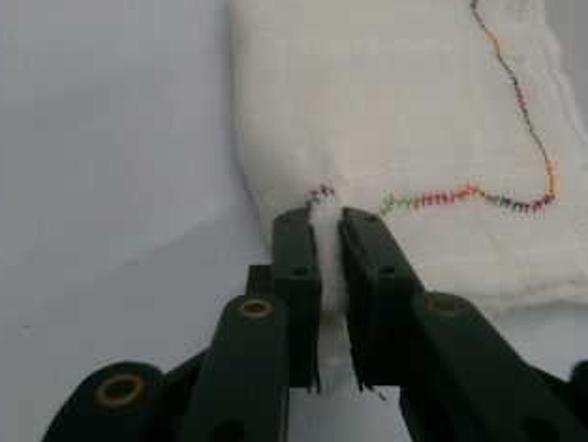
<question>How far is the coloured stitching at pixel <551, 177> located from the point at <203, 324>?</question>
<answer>12.2 cm</answer>
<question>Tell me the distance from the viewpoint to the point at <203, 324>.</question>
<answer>10.7 cm</answer>
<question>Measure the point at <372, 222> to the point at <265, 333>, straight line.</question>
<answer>4.0 cm</answer>
